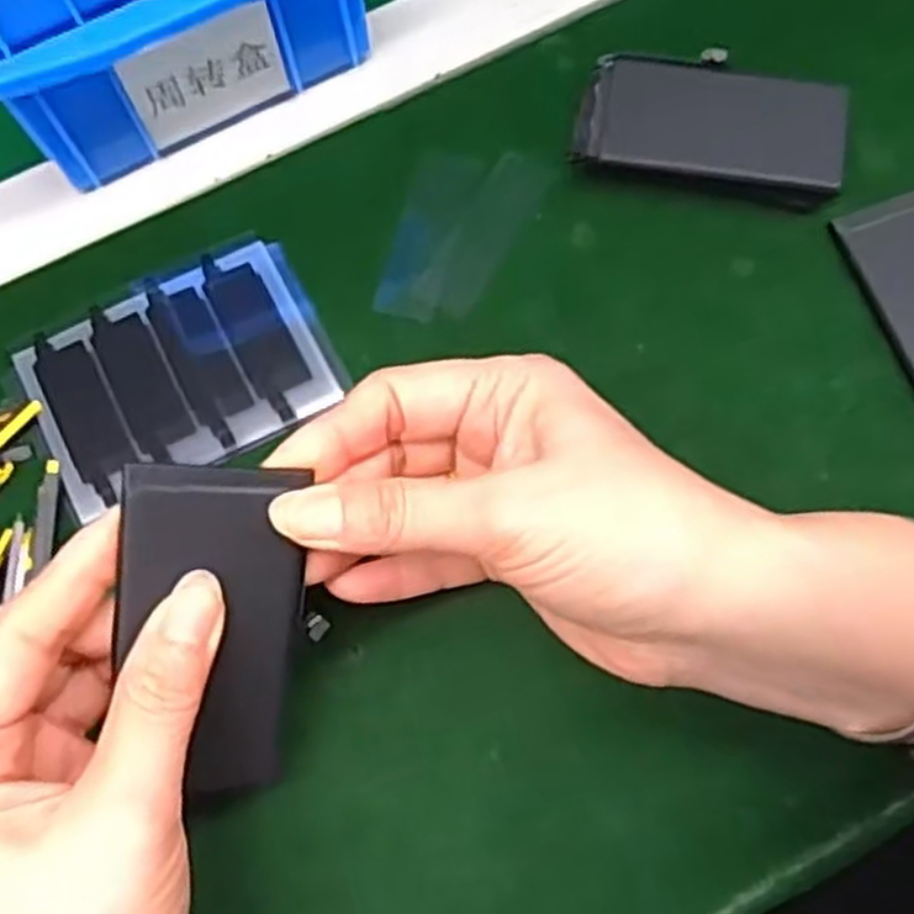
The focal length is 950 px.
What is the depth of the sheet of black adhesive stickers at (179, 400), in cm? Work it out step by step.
Edges: (40, 434), (317, 316)
Physical span ≈ 10.3 cm
Apparent span = √((317 - 40)² + (434 - 316)²) = 301 px
Depth = focal length × physical span / apparent span = 950 × 10.3 / 301 = 32.5 cm
